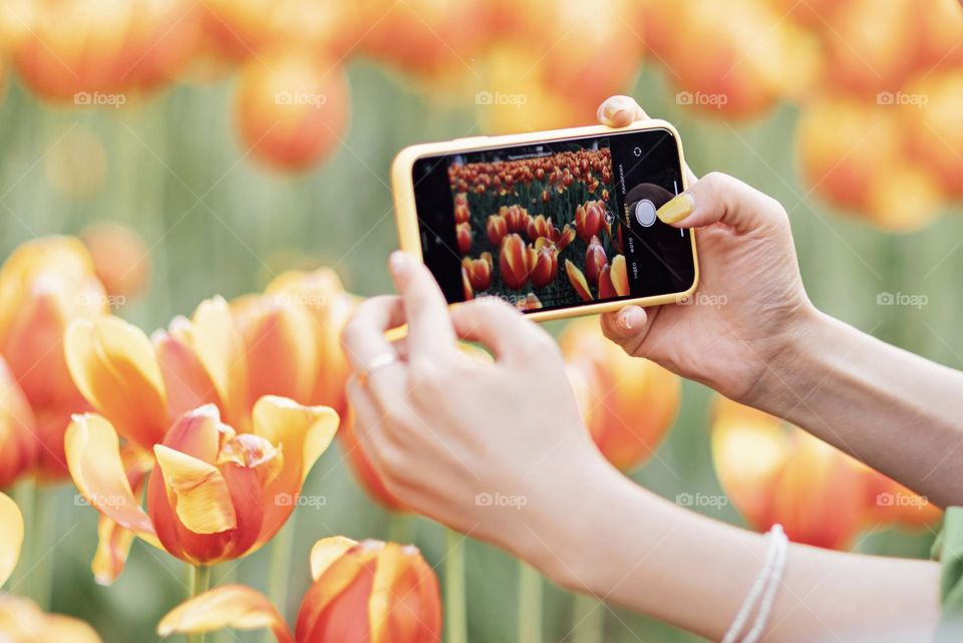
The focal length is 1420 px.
In the real world, how wide is the yellow phone case?
Answer: Something like 8.4 cm.
What's the end-to-end length of the yellow phone case?
Answer: 14.2 cm.
How much length does the smartphone have?
Answer: About 14.1 cm, I think.
Give me the range from the camera to the smartphone.
Answer: 67.6 cm or so.
